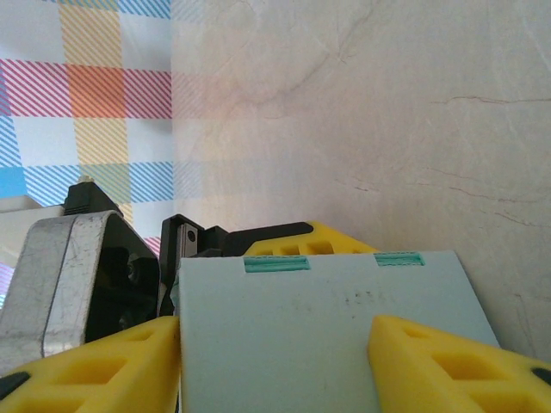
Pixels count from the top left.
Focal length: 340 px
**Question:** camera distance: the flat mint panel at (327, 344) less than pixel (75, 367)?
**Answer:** nope

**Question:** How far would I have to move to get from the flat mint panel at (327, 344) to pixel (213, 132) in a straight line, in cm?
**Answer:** About 33 cm.

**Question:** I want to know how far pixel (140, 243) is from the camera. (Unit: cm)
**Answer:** It's 13 cm away.

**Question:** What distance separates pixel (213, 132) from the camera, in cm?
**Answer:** Close to 39 cm.

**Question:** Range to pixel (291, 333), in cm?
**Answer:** The camera is 9 cm from pixel (291, 333).

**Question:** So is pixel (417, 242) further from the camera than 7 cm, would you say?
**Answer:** yep

